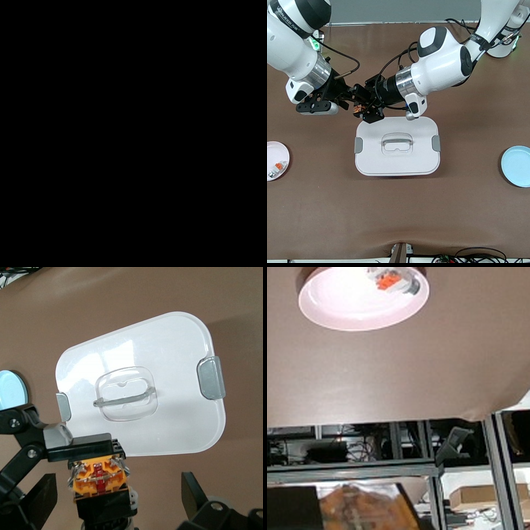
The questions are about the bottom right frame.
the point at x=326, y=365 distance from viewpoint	0.96 metres
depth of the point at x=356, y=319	0.77 metres
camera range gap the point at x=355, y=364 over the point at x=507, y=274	0.23 metres
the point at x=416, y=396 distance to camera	1.16 metres
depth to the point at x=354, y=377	1.03 metres
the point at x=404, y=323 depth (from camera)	0.84 metres
